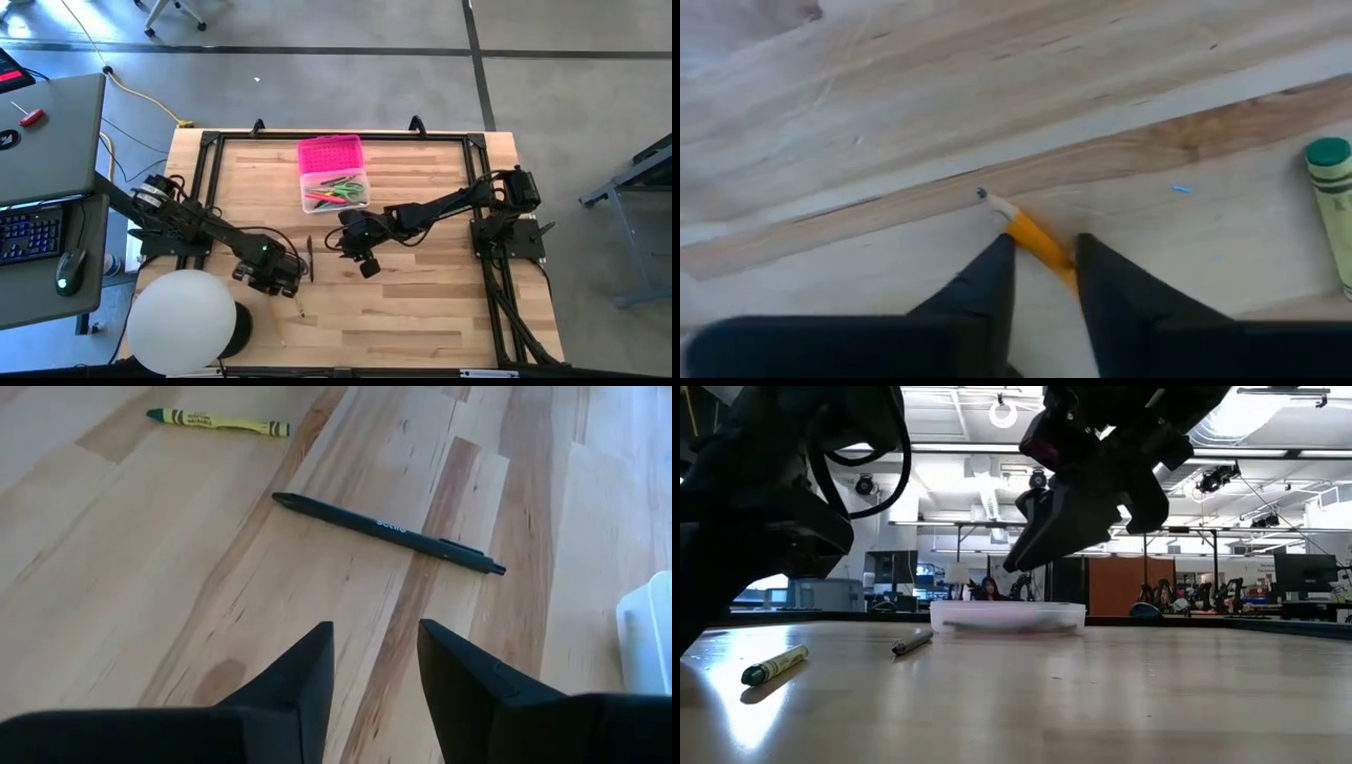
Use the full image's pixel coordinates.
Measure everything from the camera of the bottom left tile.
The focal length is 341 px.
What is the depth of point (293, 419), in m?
0.236
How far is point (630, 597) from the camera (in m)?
0.197
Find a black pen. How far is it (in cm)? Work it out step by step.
Position in the image: (388, 533)
Edge pixels: (274, 493), (505, 570)
Size in the image = √((505 - 274)² + (570 - 493)²) = 243 px
Real size ≈ 14.6 cm
Distance from the camera = focal length × real size / size in the image = 341 × 14.6 / 243 = 20.5 cm
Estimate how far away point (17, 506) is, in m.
0.182
